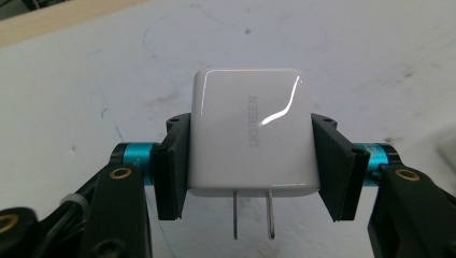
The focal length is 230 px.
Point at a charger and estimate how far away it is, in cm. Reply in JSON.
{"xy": [252, 160], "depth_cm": 8.9}
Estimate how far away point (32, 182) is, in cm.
15.5
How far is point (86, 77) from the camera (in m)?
0.20
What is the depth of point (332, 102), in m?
0.19
